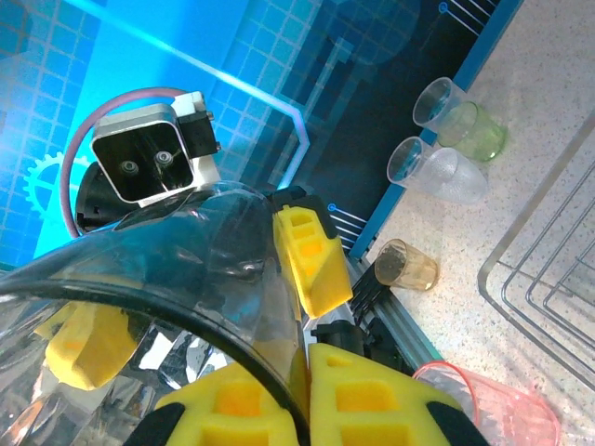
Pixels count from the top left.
Which is the closer of the two, the spot at (337, 66) or the spot at (503, 190)? Answer: spot at (503, 190)
I'd like the distance from the camera to the spot at (72, 129). Report lengths in millimeters. Number only. Answer: 616
What's the depth of the spot at (397, 99) in this frame? Report lengths in millimeters. Number only. Answer: 718
depth from camera for the spot at (570, 361)
Report lengths in millimeters. Number only. Answer: 373
